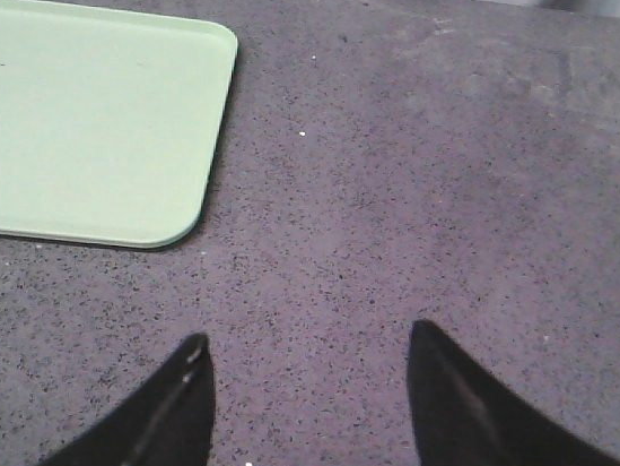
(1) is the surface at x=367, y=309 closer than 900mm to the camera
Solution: yes
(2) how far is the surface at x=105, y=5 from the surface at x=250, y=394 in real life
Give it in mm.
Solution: 430mm
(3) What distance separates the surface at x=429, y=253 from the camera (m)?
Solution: 0.397m
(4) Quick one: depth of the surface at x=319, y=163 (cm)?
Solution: 44.3cm
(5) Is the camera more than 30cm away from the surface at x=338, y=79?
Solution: yes
